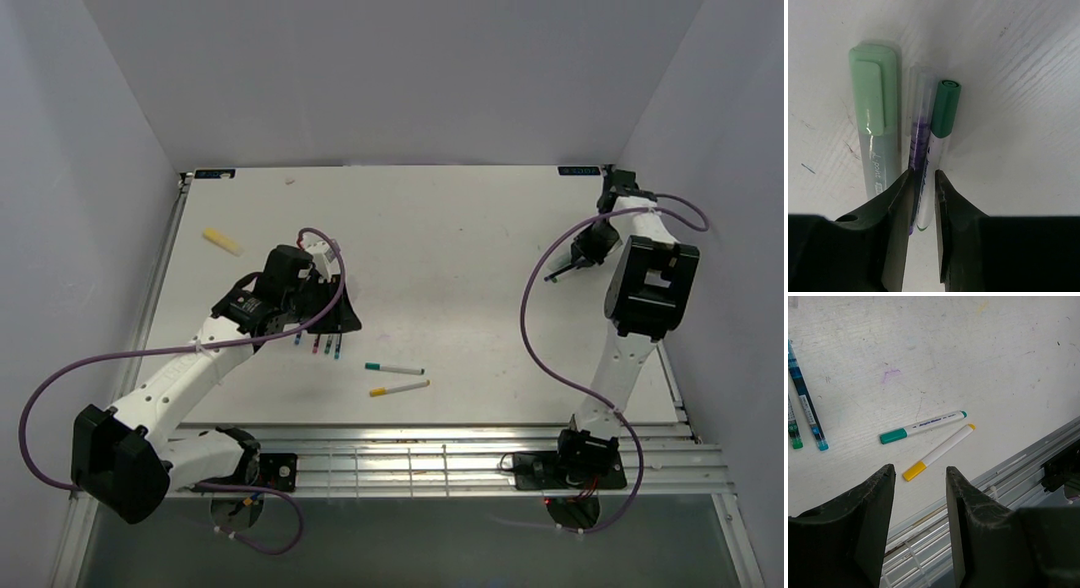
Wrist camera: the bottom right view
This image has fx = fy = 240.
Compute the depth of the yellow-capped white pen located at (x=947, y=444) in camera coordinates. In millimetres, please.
~329 mm

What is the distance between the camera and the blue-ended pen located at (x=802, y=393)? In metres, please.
~0.227 m

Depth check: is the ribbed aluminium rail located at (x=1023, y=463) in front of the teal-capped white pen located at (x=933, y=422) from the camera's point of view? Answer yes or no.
no

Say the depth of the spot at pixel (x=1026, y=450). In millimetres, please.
~427 mm

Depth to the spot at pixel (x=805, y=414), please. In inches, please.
~9.3 in

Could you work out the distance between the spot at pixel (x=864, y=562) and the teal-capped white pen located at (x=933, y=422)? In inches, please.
~9.3 in

